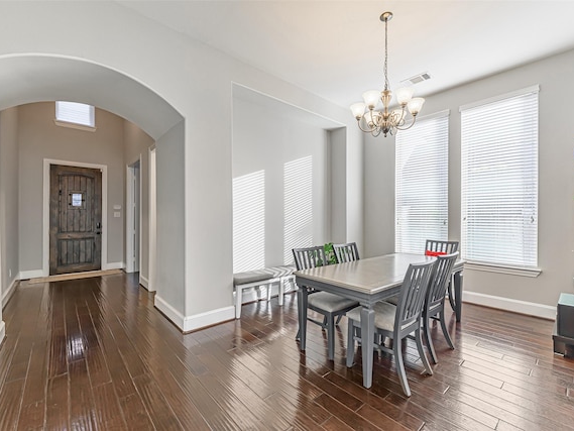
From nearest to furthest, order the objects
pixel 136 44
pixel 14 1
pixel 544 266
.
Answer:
pixel 14 1, pixel 136 44, pixel 544 266

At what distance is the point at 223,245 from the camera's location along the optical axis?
3.42 m

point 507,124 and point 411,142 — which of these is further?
point 411,142

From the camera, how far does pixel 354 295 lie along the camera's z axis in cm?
211

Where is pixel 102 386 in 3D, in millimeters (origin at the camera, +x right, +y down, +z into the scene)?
(-1379, 1278, 2145)

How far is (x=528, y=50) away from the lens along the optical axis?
3219 mm

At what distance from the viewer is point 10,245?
472 cm

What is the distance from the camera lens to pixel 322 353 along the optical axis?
2.58m

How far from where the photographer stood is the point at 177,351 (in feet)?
8.77

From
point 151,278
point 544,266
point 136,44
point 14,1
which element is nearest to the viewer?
point 14,1

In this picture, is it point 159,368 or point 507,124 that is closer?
point 159,368

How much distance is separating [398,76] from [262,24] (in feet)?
6.83

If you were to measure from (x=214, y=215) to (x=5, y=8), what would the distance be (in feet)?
7.67

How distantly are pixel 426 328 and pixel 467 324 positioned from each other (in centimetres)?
123

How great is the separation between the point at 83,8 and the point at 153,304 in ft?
11.3

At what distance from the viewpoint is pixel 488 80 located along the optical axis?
383cm

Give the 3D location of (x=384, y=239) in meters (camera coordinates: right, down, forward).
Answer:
(1.82, 0.45, 5.10)

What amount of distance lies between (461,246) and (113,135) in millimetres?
7486

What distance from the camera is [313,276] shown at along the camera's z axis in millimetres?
2438

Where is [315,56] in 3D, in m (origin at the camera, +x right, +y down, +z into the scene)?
(0.36, -1.98, 3.46)

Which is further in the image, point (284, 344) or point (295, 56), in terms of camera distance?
point (295, 56)

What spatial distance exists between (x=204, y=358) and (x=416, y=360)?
189 cm

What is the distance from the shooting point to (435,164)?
14.5 ft
